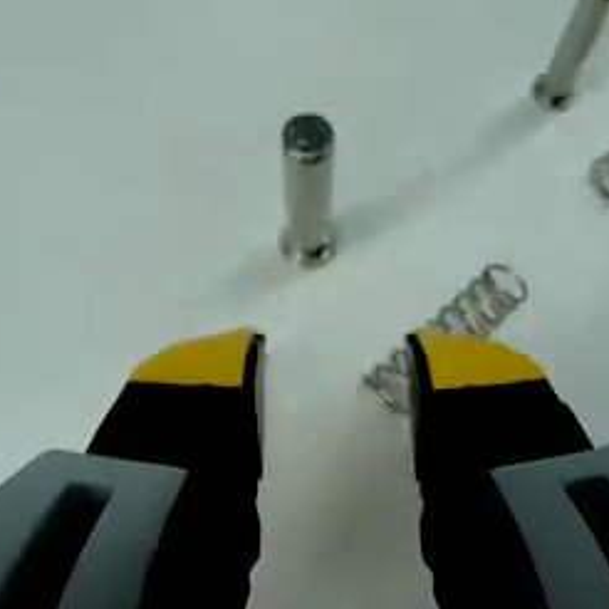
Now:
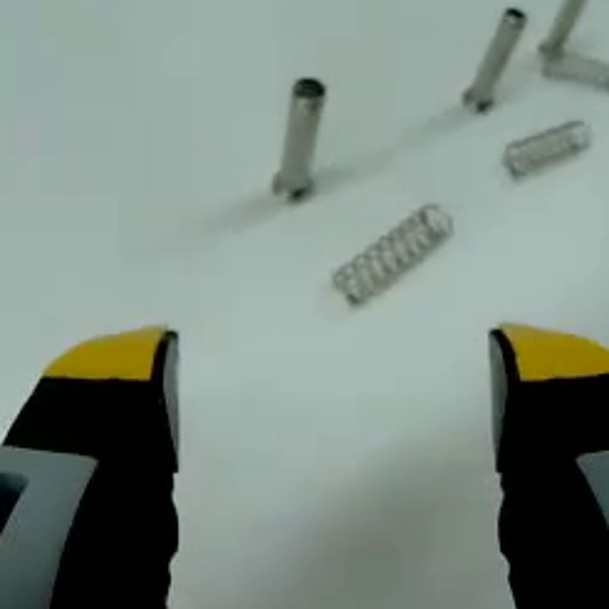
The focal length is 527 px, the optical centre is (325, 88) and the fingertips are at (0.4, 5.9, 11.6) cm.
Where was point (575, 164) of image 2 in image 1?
out of view
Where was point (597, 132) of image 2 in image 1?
out of view
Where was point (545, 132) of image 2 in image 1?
out of view
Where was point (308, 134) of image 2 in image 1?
[316, 183]
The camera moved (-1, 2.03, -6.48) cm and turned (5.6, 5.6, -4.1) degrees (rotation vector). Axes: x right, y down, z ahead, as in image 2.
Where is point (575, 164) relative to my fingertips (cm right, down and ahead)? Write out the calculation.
Match in image 1: out of view, so can't triangulate
Estimated depth ~ 24.5 cm
Right of the camera ~ 12.7 cm
Down from the camera ~ 3.9 cm
Offset = (right, down, depth) - fingertips = (12.7, 3.9, 24.5) - (0.4, 5.9, 11.6) = (12.3, -2.0, 12.9) cm
Between the fingers? no
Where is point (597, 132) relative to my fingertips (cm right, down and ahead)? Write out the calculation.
Match in image 1: out of view, so can't triangulate
Estimated depth ~ 26.5 cm
Right of the camera ~ 15.2 cm
Down from the camera ~ 2.5 cm
Offset = (right, down, depth) - fingertips = (15.2, 2.5, 26.5) - (0.4, 5.9, 11.6) = (14.8, -3.4, 14.9) cm
Between the fingers? no
